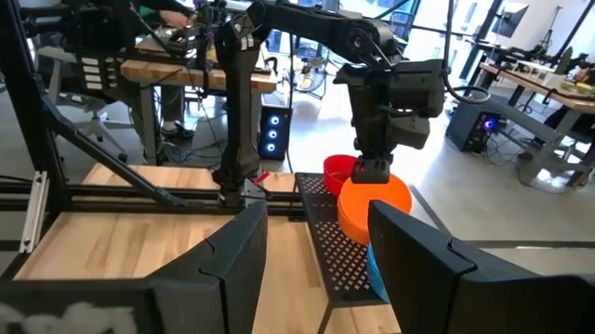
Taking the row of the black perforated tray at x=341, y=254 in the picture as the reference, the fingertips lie above it.
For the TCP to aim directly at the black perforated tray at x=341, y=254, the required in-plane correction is 6.4 cm right and 25.7 cm down.
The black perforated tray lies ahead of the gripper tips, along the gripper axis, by 31.8 cm.
